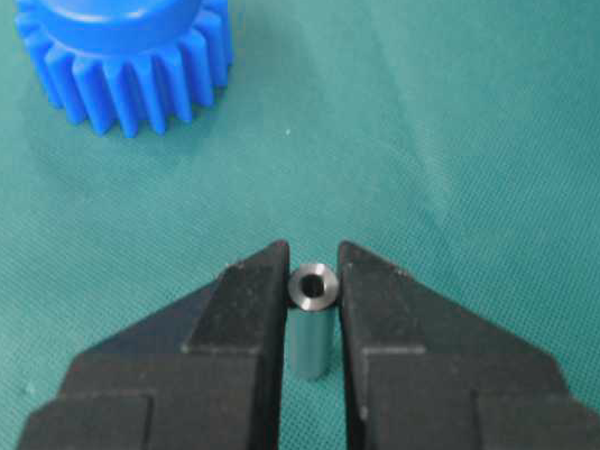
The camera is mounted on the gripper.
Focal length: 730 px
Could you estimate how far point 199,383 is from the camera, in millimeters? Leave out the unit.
87

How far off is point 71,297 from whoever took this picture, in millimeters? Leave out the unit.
208

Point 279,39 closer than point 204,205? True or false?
False

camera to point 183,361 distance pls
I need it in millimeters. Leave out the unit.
92

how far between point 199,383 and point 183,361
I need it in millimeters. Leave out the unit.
6

